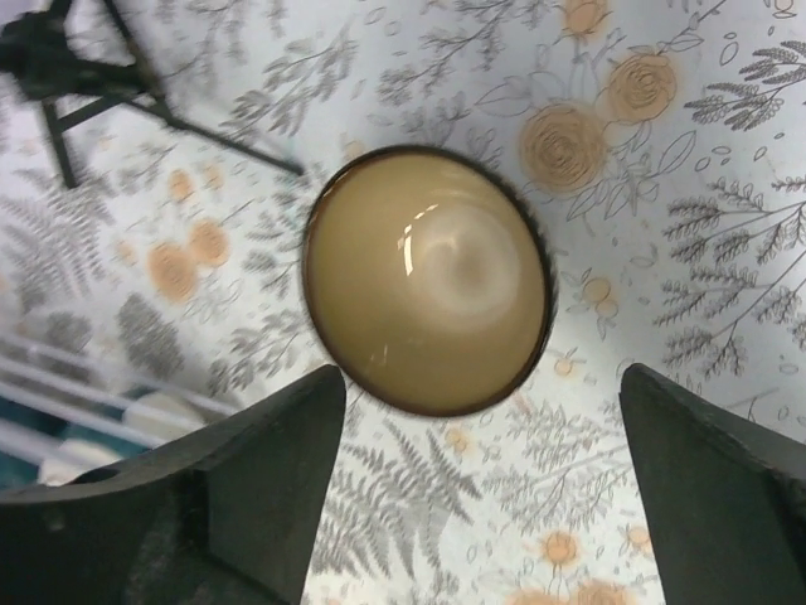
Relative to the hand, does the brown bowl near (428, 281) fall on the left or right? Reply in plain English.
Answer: Aligning the TCP with the brown bowl near (428, 281) requires a shift to the left.
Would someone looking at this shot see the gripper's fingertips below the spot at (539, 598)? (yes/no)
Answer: No.
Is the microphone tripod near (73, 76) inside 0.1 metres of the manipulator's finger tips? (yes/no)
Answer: no
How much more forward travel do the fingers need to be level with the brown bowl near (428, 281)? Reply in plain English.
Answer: Along where the gripper points, the separation between its tips and the brown bowl near (428, 281) is 0.101 metres.
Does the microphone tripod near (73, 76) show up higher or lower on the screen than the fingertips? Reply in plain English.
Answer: In the photo, the microphone tripod near (73, 76) appears higher than the fingertips.
